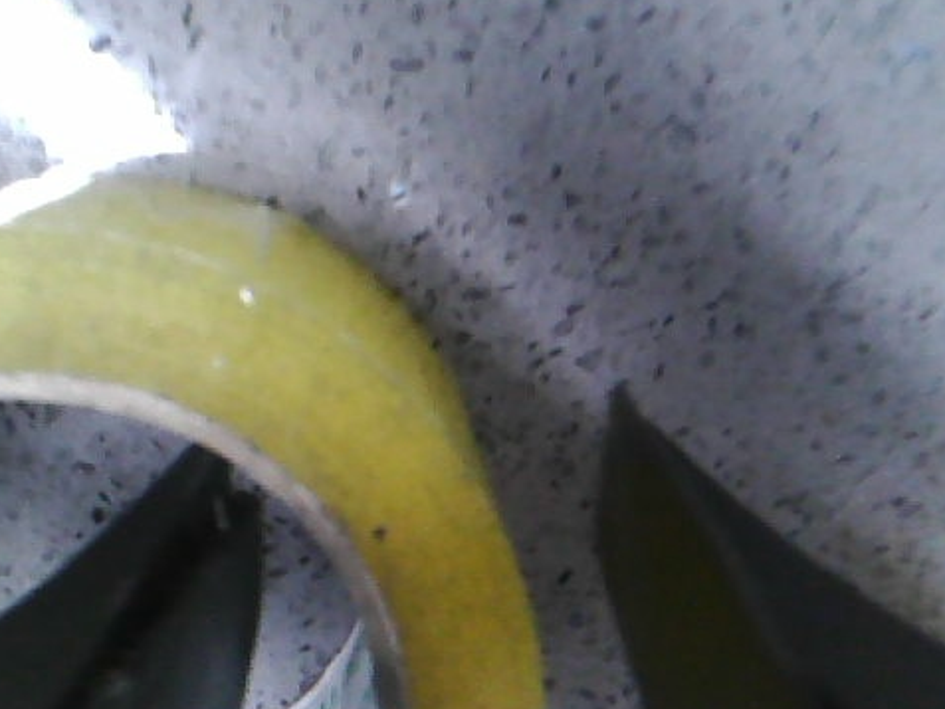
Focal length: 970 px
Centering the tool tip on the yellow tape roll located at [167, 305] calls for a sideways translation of 3 centimetres to the left.
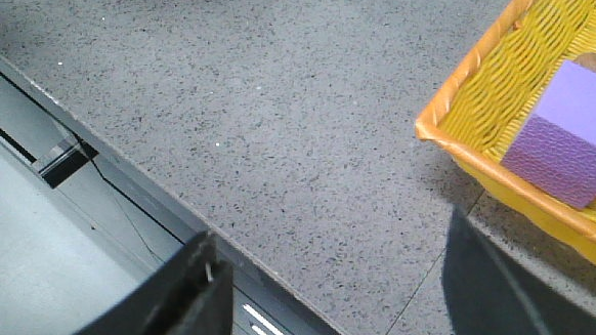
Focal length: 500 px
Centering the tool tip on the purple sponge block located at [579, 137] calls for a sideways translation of 15 centimetres to the right.
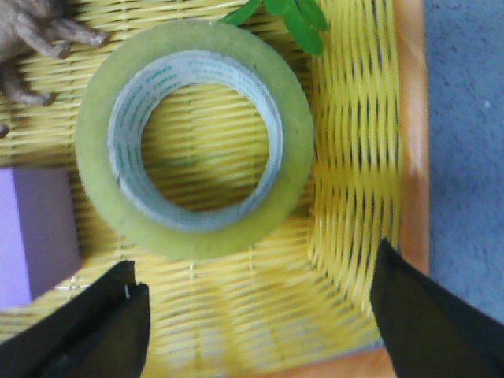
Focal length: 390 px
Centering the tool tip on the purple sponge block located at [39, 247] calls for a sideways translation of 10 centimetres to the left.
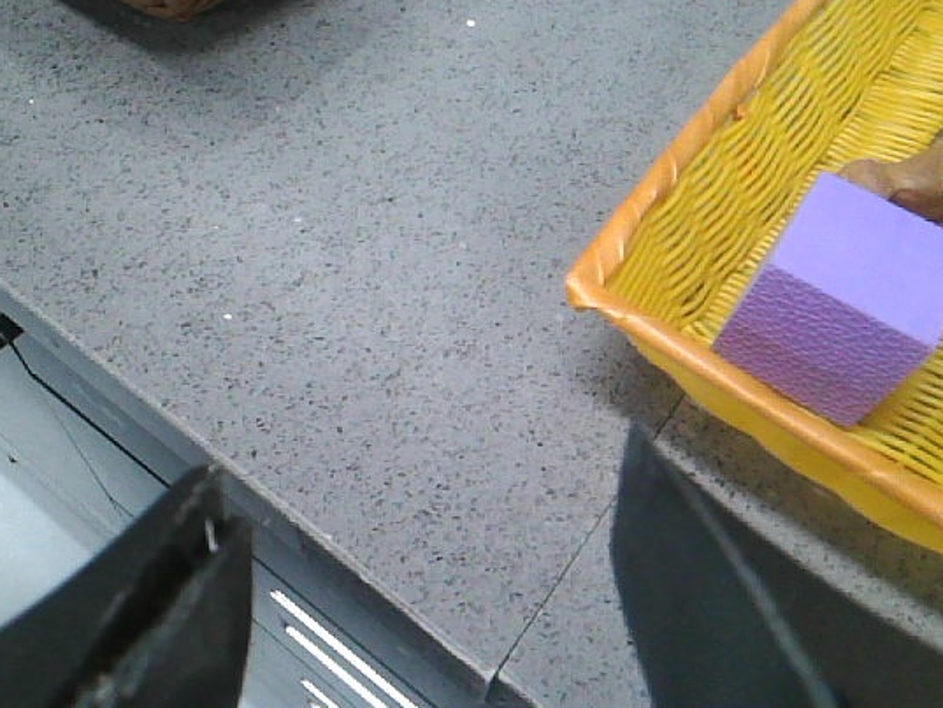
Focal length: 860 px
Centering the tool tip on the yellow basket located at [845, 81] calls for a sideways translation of 22 centimetres to the right.
